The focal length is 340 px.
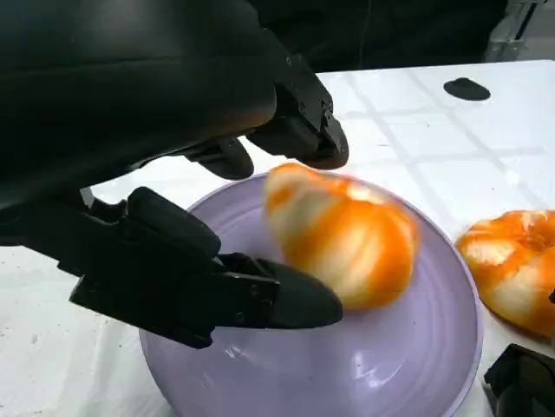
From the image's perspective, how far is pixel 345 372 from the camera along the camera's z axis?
0.188 metres

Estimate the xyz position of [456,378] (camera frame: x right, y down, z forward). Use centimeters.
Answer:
(8.7, 8.4, 16.9)

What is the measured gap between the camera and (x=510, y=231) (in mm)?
240

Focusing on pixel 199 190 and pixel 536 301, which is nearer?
pixel 536 301

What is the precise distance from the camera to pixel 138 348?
7.94 inches

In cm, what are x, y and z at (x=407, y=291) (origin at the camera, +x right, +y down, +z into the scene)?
(8.1, 5.3, 22.0)

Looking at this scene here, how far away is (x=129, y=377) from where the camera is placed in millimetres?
190

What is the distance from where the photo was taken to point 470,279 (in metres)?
0.204

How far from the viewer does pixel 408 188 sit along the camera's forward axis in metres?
0.309

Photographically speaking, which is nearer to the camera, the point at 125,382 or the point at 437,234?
the point at 125,382

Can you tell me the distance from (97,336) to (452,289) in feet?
0.718

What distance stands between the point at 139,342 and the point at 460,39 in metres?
0.792

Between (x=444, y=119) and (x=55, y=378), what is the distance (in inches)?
16.81

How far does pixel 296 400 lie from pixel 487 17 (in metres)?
0.798

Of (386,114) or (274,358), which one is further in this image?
(386,114)

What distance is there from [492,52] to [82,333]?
874mm

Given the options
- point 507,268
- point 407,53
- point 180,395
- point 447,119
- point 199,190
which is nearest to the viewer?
point 180,395

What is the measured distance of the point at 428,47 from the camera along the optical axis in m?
0.696

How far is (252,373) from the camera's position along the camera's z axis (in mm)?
186

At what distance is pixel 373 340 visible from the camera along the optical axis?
0.199 metres

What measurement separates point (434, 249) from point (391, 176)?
0.353 feet

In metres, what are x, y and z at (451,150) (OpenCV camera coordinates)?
(0.175, -0.061, 0.351)

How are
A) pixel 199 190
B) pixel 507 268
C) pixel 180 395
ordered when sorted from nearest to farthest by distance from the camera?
1. pixel 180 395
2. pixel 507 268
3. pixel 199 190
